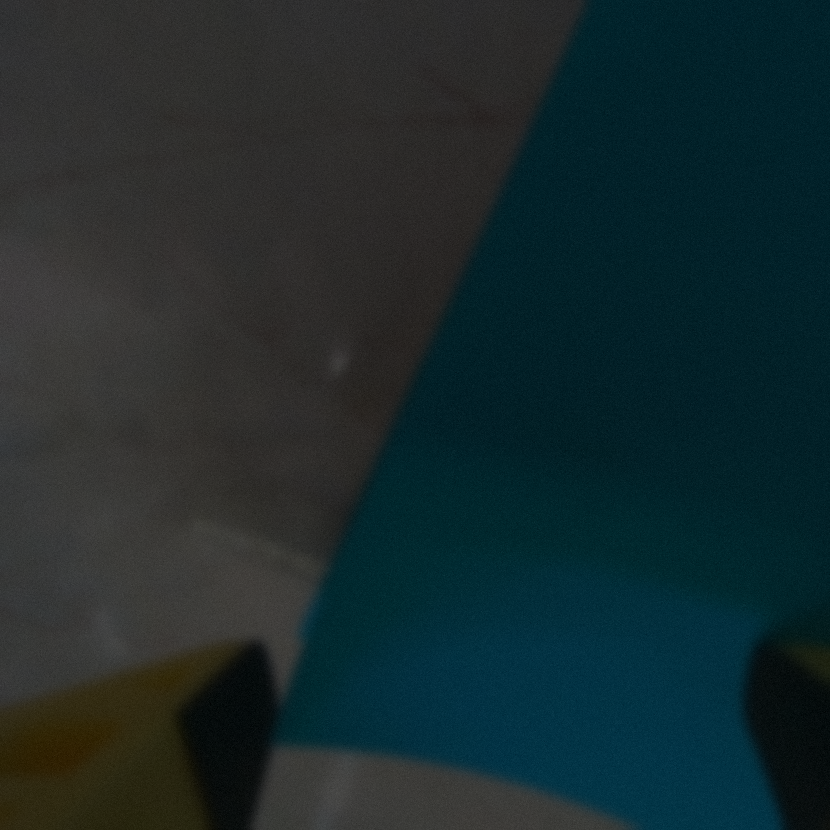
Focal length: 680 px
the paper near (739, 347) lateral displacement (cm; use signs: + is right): +2.4
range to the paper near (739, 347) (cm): 7.3
